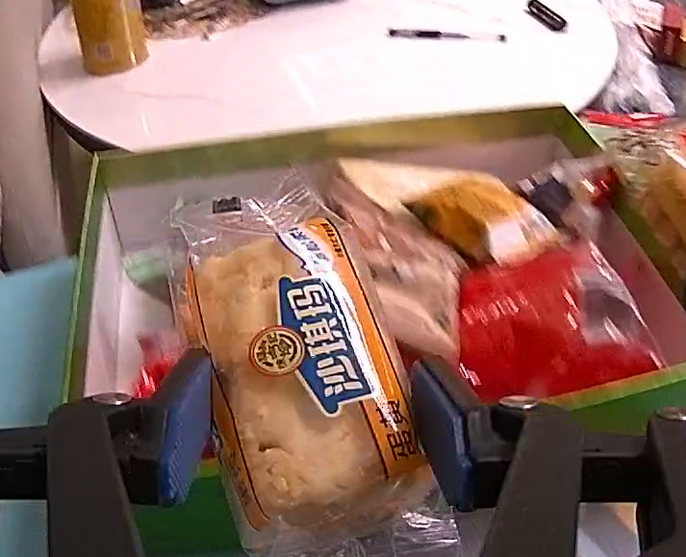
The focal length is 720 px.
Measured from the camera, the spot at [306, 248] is 0.164 m away.
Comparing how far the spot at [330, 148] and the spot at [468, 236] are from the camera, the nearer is the spot at [468, 236].
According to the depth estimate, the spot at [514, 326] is 0.282 m from the camera.
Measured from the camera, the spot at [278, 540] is 0.137 m away.
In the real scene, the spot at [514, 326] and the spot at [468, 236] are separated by 0.063 m, point to point.
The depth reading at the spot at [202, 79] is 0.784 m.
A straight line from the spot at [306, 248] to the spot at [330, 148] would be 0.248 m long.
